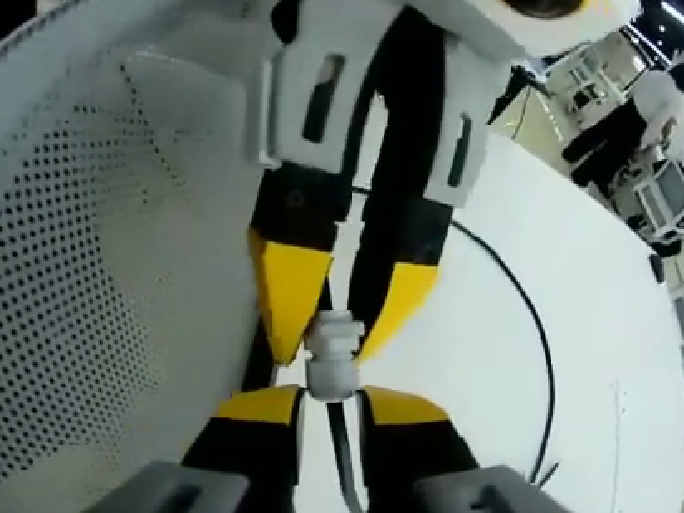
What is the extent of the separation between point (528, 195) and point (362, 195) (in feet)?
1.110

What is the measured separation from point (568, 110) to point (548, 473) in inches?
191.53

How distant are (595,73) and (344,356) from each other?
17.040 ft

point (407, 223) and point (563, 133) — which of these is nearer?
point (407, 223)

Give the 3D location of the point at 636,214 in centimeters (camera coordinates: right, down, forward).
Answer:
(298.1, -36.1, 260.2)

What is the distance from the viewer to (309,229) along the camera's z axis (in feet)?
0.315

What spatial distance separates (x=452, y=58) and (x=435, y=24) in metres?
0.014

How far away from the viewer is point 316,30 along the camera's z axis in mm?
77

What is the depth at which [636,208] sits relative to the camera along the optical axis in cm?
267.4

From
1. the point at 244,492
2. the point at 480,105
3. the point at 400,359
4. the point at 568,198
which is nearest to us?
the point at 244,492

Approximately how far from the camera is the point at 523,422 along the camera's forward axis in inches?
12.98

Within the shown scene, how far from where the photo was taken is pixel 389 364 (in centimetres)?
30.2

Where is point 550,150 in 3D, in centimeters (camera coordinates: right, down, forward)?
(188.2, -92.8, 265.4)

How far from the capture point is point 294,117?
0.084m

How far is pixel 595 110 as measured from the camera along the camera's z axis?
338.7 centimetres

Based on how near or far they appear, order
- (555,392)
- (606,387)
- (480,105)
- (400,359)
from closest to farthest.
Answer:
(480,105), (400,359), (555,392), (606,387)

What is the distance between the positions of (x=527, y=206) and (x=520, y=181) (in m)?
0.054

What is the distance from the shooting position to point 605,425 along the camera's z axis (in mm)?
382

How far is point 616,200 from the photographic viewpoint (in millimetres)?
2933

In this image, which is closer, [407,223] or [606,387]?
[407,223]

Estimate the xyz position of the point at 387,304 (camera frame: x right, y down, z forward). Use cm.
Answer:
(1.6, 1.7, 11.9)

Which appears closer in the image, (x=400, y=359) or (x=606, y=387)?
(x=400, y=359)

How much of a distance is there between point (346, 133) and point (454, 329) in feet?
0.991
